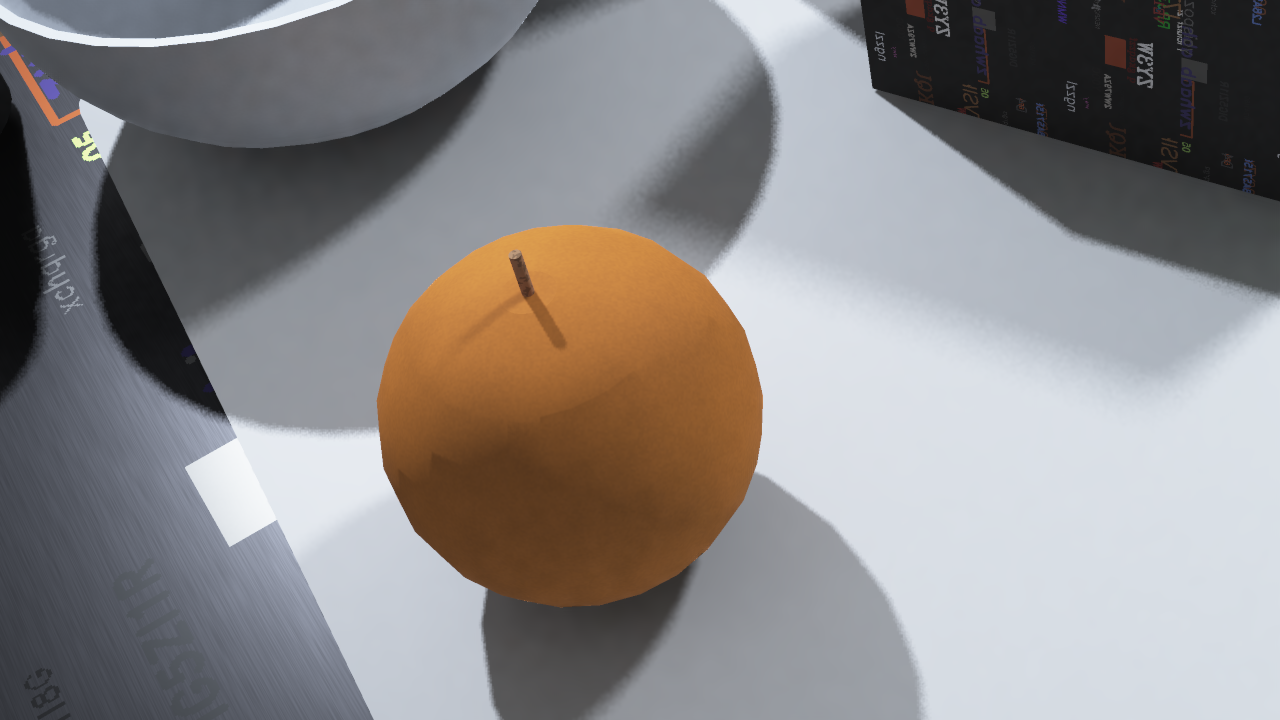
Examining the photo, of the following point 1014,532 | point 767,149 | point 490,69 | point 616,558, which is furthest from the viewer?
point 490,69

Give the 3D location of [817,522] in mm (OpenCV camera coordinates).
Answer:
(37, 34, 386)

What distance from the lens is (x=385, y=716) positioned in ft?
1.229

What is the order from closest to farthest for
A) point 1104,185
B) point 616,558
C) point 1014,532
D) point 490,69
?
1. point 616,558
2. point 1014,532
3. point 1104,185
4. point 490,69

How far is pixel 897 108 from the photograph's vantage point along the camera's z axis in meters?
0.468

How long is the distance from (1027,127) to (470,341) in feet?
0.576

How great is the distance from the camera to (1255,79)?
0.399 metres

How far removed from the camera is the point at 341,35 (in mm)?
430

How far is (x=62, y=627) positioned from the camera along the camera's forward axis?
1.339ft

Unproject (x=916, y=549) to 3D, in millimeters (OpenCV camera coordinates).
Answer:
(57, 39, 376)

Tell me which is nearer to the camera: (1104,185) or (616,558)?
(616,558)

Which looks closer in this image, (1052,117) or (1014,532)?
(1014,532)

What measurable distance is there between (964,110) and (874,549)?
13.5cm

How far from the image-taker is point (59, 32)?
0.440 metres

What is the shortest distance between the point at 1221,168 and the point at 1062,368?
6.6cm

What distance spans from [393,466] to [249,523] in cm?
7.7

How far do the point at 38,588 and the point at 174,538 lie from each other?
0.107ft

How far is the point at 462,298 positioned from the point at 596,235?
0.098 feet

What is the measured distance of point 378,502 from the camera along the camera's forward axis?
1.358ft

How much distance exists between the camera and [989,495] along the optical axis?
15.02 inches

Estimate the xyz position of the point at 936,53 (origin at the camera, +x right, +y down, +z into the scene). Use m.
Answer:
(0.073, -0.076, 0.451)

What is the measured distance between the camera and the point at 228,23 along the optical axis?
545 millimetres

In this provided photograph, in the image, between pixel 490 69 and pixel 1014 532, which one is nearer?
pixel 1014 532
